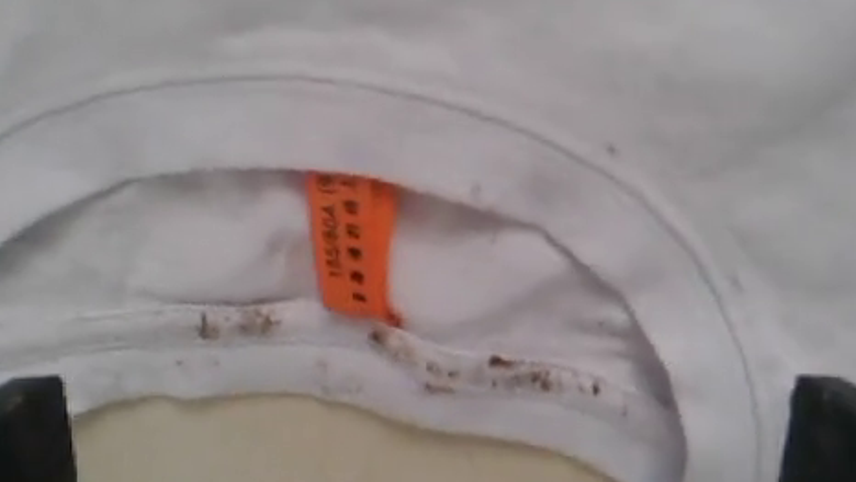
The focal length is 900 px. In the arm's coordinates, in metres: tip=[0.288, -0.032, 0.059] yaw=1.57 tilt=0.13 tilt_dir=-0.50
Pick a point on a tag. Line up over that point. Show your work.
Tag: at (355, 247)
Going straight down, the gripper lands at: (453, 194)
Gap right in the image ≈ -0.020 m
Gap up in the image ≈ -0.011 m
Image right, in the arm's axes = (cos(yaw), sin(yaw)) = (cos(1.57), sin(1.57)) = (0.001, 1.000)
Image up, in the arm's axes = (-sin(yaw), cos(yaw)) = (-1.000, 0.001)
Move = gap right × image right + gap up × image up = -0.020 × (0.001, 1.000) + (-0.011) × (-1.000, 0.001) = (0.011, -0.020) m
Goal = tip + move = (0.288, -0.032) + (0.011, -0.020) = (0.299, -0.052) m
Distance to move = √(0.011² + (-0.020)²) = 0.023 m
Lined up before the move (within 0.02 m)? 0.023 ≥ 0.02, so no
